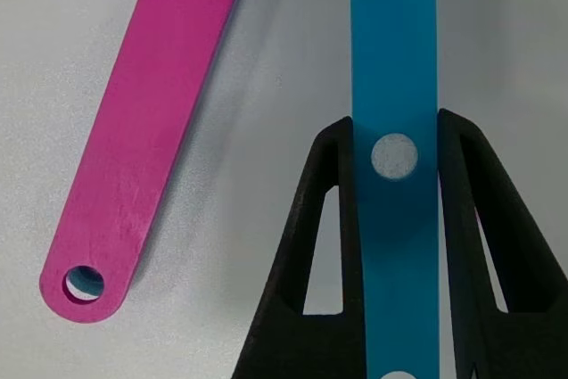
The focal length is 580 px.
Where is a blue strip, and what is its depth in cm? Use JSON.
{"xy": [394, 55], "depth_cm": 12.3}
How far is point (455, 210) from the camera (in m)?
0.106
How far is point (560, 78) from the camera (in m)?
0.154
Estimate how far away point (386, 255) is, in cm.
12.5
